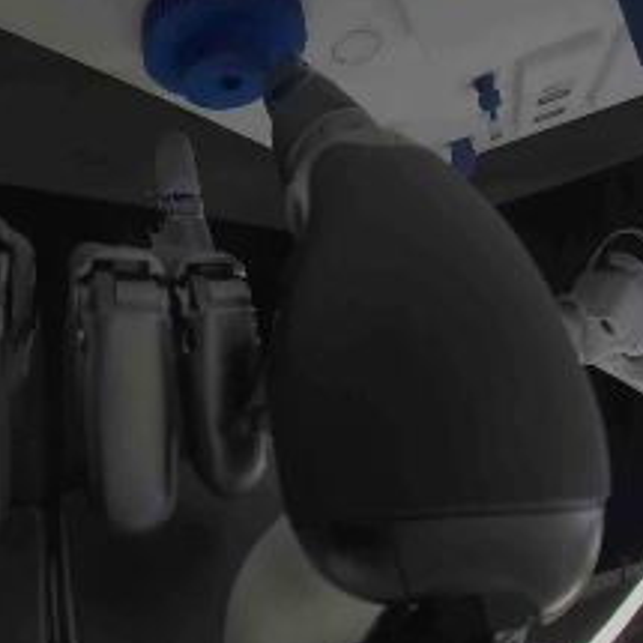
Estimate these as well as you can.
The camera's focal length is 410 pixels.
Question: So how far away from us is point (231, 165) in this picture? Measure in centimeters.
Answer: 27.2

Question: How far is point (162, 37) located from point (213, 186)? Measure in centimeters.
Answer: 20.5

Question: Say which is more distant from the camera: point (500, 7) or point (213, 186).
Answer: point (213, 186)

